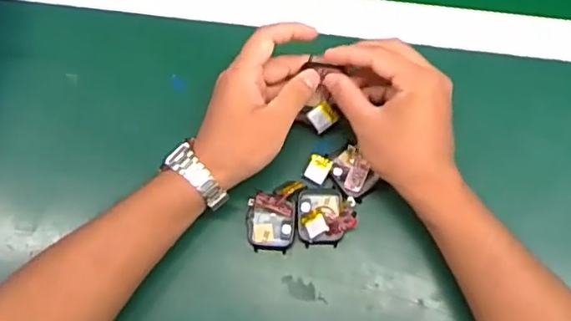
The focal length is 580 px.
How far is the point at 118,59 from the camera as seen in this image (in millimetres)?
495

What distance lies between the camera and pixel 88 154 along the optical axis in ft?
1.62

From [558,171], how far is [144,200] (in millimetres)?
335

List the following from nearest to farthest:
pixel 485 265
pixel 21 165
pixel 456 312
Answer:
pixel 485 265
pixel 456 312
pixel 21 165

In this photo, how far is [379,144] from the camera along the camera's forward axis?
16.35 inches

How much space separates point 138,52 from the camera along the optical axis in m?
0.49

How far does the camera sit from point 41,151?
0.49 metres

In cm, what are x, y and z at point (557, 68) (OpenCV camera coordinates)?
(23.3, -7.8, 49.5)

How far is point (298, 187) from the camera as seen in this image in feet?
1.50

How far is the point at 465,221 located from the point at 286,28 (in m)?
0.19

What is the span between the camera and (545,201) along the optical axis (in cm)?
47.3

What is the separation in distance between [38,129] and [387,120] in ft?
0.97

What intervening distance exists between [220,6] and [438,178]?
10.58 inches

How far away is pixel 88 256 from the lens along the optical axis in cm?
39.9

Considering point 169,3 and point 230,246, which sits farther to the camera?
point 169,3

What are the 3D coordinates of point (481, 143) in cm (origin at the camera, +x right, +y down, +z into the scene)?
(16.8, -1.5, 49.4)

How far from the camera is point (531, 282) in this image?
37.9 cm

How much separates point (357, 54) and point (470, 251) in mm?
161

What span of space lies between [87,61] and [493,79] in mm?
353

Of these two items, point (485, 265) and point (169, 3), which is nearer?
point (485, 265)

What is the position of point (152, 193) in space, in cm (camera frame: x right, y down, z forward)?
(-9.6, 2.4, 41.6)

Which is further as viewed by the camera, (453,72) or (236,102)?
(453,72)

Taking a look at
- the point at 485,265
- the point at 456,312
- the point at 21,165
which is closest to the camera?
the point at 485,265
